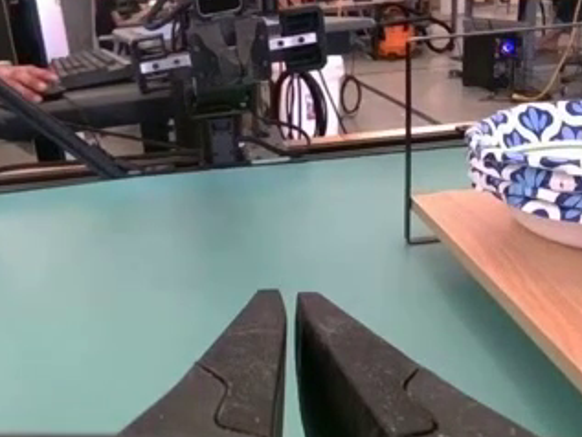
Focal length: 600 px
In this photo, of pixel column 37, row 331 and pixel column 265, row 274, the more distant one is pixel column 265, row 274.
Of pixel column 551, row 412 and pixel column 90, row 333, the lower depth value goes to pixel column 551, row 412.
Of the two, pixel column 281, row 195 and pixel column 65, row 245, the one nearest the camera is pixel column 65, row 245.
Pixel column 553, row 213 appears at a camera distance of 398 mm.
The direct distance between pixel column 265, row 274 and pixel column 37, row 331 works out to 192 mm.
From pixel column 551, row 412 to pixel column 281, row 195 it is 398 mm.
